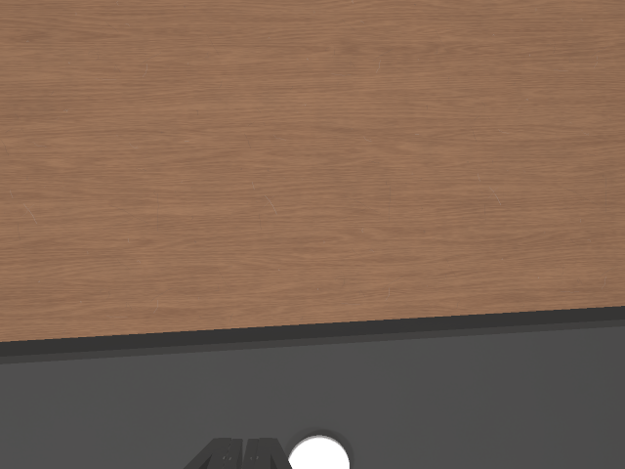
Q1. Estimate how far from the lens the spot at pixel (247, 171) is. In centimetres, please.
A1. 83.9 cm.

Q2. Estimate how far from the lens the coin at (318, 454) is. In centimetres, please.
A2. 16.9 cm.

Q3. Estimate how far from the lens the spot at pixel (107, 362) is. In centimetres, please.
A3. 16.6 cm.

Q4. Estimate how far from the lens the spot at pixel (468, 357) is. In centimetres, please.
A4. 17.5 cm.

